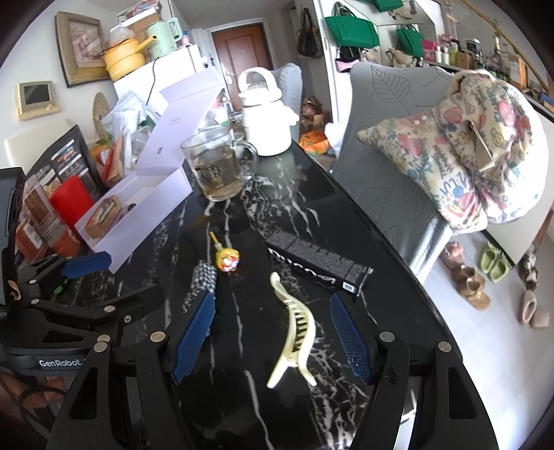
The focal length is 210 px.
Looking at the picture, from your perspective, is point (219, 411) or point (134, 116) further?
point (134, 116)

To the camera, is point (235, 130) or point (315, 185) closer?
point (315, 185)

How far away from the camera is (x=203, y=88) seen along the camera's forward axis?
0.407m

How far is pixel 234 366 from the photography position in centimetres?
16.4

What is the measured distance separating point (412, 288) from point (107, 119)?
995mm

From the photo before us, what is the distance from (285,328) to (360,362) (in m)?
0.122

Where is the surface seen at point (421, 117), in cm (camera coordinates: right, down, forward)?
(25.0, -19.9, 25.2)

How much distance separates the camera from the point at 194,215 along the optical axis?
34.4 centimetres

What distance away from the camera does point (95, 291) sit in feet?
0.858

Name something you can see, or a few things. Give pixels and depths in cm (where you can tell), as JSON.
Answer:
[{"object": "white kettle", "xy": [265, 114], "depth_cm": 37.5}, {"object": "grey chair", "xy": [384, 166], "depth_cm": 39.9}, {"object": "lollipop", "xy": [227, 260], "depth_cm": 22.9}, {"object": "red canister", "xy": [71, 201]}]

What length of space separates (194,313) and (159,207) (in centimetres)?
31.6

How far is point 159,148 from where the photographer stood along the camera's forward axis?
42.1 cm

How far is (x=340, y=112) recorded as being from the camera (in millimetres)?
1753

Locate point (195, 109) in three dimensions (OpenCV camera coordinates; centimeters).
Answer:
(-17.3, -28.7, 39.8)

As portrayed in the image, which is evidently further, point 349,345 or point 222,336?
point 222,336

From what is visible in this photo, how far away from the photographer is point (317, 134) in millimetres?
2011

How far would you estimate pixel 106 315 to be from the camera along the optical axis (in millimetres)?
84

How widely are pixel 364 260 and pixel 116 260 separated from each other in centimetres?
36.5
